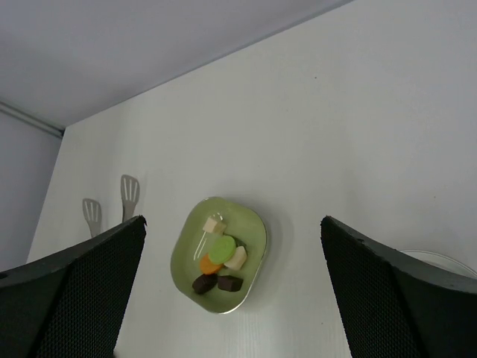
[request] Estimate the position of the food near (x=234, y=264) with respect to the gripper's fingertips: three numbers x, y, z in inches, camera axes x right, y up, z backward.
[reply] (-0.1, -3.5, -9.4)
